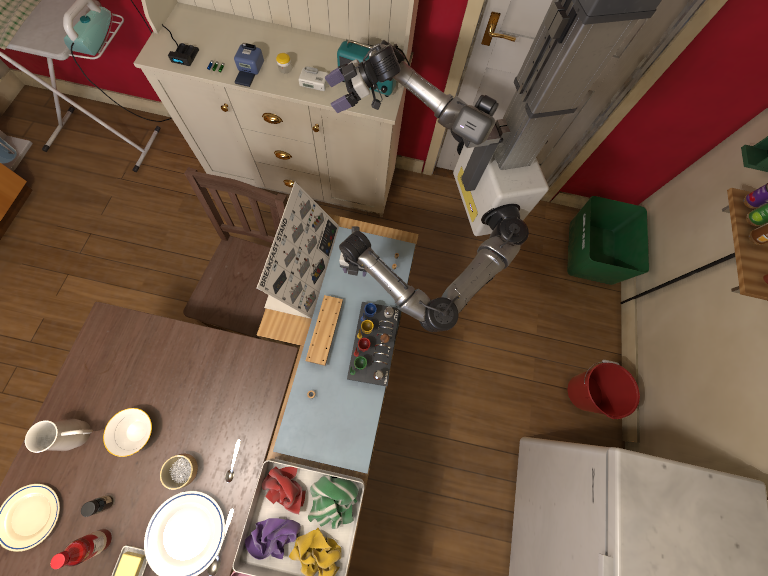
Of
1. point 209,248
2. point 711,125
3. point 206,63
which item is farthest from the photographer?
point 209,248

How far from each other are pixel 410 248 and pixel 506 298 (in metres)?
1.046

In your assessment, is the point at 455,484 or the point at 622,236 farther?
the point at 622,236

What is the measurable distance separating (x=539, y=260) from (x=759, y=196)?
3.590 ft

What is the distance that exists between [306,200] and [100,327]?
90.5cm

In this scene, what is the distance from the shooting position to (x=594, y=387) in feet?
7.092

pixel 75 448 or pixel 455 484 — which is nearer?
pixel 75 448

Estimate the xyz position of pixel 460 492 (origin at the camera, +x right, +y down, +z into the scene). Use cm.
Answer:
(40.6, 108.4, 193.3)

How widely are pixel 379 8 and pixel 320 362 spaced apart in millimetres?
1532

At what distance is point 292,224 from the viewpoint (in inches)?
51.74

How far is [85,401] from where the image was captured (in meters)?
1.278

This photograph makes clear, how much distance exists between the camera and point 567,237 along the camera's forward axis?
2.494 meters

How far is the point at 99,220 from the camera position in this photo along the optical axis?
231.1 cm

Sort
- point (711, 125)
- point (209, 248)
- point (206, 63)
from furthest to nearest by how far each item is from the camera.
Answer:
point (209, 248) > point (711, 125) > point (206, 63)

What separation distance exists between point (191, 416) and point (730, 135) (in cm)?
276.3

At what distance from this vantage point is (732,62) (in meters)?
1.526

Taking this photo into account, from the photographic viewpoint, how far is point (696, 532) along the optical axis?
117.7cm

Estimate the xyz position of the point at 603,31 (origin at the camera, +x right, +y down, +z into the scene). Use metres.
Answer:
(0.450, -0.525, 0.747)

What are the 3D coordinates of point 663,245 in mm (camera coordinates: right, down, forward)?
(1626, -247, 2121)

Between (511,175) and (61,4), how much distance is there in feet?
7.310

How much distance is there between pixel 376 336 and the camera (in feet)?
4.545

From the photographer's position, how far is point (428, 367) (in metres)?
2.140
